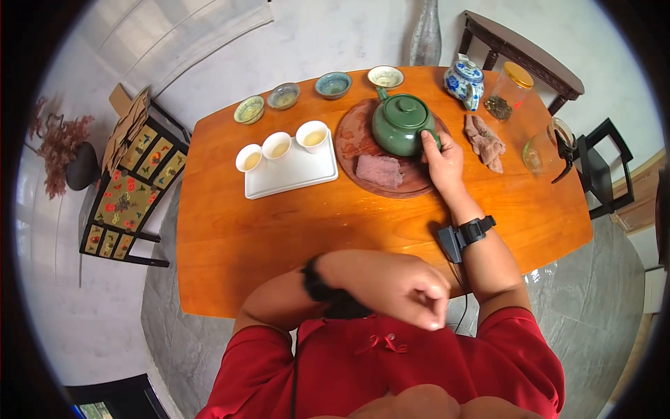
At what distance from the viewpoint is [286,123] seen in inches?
19.37

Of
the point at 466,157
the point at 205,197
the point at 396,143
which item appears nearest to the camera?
the point at 396,143

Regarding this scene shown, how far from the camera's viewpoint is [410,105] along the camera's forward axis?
1.079 feet

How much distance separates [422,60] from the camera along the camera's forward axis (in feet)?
3.009

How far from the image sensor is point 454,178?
0.313 meters

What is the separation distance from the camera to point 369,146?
16.40 inches

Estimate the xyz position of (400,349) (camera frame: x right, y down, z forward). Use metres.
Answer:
(0.075, 0.181, 0.245)

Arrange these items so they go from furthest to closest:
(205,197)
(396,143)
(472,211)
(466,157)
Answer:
1. (205,197)
2. (466,157)
3. (396,143)
4. (472,211)

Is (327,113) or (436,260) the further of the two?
(327,113)

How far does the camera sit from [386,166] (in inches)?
14.83

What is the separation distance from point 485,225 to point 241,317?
420mm

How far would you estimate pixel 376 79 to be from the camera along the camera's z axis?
457mm

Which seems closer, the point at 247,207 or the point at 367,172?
the point at 367,172

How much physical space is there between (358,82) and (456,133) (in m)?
0.281

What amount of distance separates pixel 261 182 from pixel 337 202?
17.1cm

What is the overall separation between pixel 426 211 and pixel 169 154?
1.097m

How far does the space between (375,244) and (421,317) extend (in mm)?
206

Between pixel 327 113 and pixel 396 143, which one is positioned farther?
pixel 327 113

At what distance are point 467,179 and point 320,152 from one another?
0.314m

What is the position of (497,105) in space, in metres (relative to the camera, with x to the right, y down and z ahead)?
(0.405, -0.296, 0.407)

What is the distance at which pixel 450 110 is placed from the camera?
1.416 feet

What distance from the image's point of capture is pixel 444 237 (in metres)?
0.336

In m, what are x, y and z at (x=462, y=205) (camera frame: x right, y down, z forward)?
(0.191, -0.018, 0.315)
